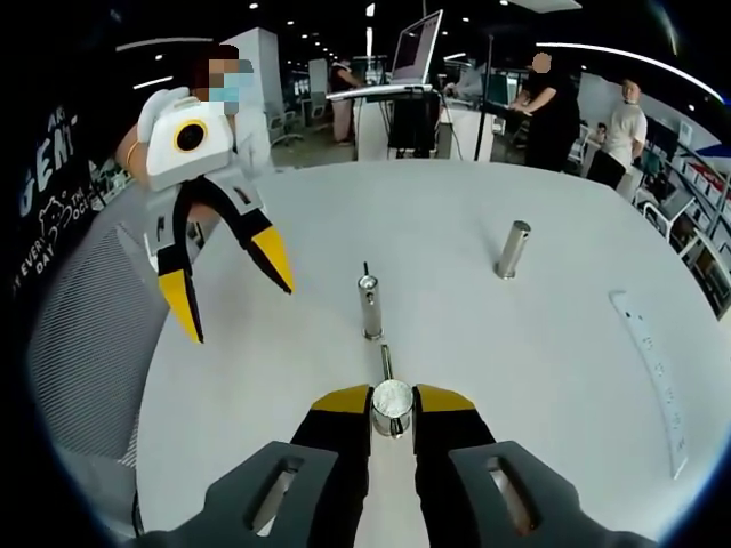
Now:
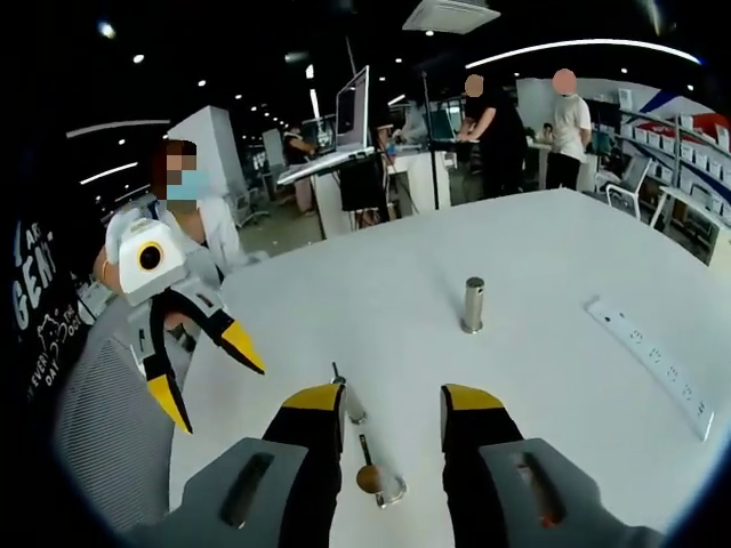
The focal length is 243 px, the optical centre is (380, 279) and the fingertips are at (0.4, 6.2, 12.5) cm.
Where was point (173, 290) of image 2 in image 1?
[206, 179]
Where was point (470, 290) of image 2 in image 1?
[514, 232]
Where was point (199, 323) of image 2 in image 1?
[228, 221]
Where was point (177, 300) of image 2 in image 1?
[209, 191]
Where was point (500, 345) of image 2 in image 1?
[526, 300]
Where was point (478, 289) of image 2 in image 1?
[523, 233]
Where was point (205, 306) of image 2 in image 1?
[240, 202]
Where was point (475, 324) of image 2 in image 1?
[508, 272]
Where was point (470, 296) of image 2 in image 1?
[513, 239]
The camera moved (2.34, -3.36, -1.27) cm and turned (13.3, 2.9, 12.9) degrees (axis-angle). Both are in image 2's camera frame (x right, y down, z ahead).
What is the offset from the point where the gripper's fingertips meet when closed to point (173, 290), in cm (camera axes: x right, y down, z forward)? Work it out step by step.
In image 1: (206, 179)
Lens distortion: too large to triangulate
Depth ≈ 17.0 cm
Right of the camera ≈ -20.0 cm
Down from the camera ≈ 1.1 cm
From the fingertips = (right, down, depth) - fingertips = (-20.0, 1.1, 17.0) - (0.4, 6.2, 12.5) = (-20.4, -5.1, 4.5) cm
Between the fingers? no
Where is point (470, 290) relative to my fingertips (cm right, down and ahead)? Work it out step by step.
In image 1: (514, 232)
Lens distortion: too large to triangulate
Depth ≈ 23.6 cm
Right of the camera ≈ 9.2 cm
Down from the camera ≈ 1.1 cm
From the fingertips = (right, down, depth) - fingertips = (9.2, 1.1, 23.6) - (0.4, 6.2, 12.5) = (8.8, -5.1, 11.1) cm
Between the fingers? no
